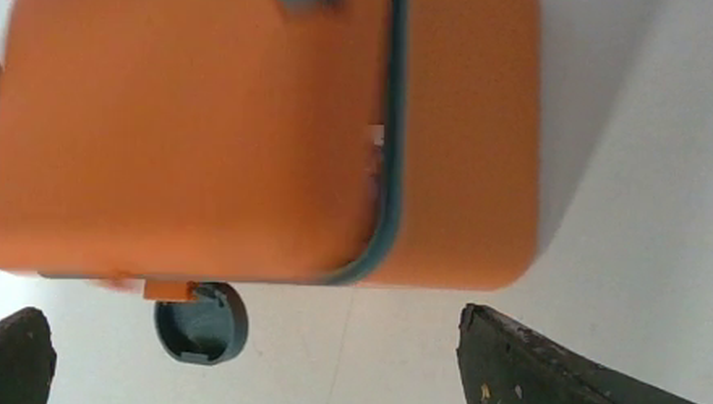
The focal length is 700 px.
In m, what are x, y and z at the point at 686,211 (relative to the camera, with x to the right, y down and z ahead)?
(0.126, 0.004, 0.290)

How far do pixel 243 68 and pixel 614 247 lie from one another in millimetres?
175

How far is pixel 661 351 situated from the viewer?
0.939ft

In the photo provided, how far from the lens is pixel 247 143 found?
0.209 m

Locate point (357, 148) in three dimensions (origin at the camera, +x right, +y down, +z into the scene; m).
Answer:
(-0.001, -0.015, 0.206)

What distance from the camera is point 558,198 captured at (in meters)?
0.319

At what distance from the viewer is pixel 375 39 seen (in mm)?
215

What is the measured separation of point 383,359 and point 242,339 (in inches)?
3.71

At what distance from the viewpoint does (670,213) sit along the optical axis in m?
0.293

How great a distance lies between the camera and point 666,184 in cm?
29.5

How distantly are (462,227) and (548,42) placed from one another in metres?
0.117

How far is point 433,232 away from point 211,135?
3.22 inches

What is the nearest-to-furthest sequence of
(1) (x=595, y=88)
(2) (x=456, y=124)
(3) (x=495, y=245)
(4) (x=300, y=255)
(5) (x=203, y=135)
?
(4) (x=300, y=255), (5) (x=203, y=135), (2) (x=456, y=124), (3) (x=495, y=245), (1) (x=595, y=88)

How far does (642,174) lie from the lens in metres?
0.301

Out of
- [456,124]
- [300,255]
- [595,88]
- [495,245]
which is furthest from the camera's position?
[595,88]

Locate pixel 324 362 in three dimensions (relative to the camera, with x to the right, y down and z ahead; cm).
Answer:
(-1.8, 8.7, 37.5)

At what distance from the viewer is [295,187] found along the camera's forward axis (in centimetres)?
19.8

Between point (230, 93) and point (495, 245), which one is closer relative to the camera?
point (230, 93)

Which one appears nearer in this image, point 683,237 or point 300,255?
point 300,255

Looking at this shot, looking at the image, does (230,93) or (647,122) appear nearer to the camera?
(230,93)

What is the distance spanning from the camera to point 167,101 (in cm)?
23.5

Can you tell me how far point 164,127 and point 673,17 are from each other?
210 millimetres
